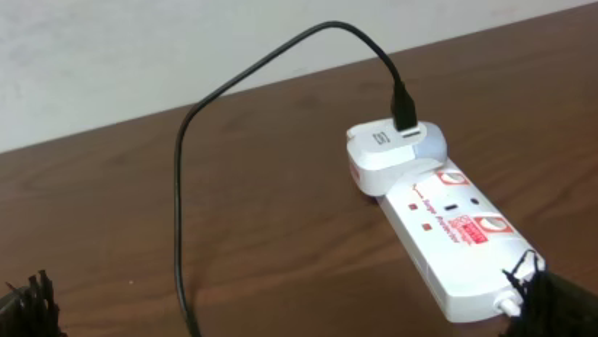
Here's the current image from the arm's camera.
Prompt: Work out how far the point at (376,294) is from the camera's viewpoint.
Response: 12.2 inches

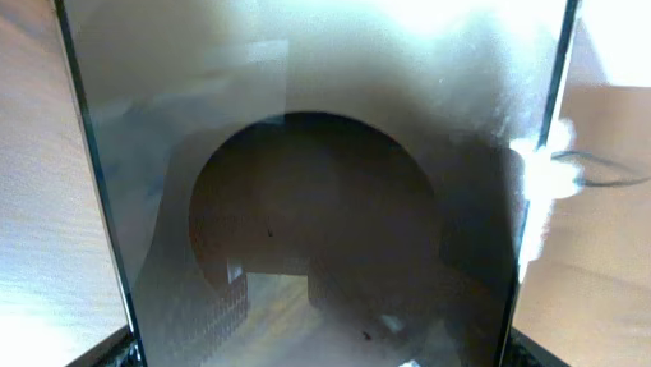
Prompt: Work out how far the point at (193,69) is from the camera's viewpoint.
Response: 2.8 inches

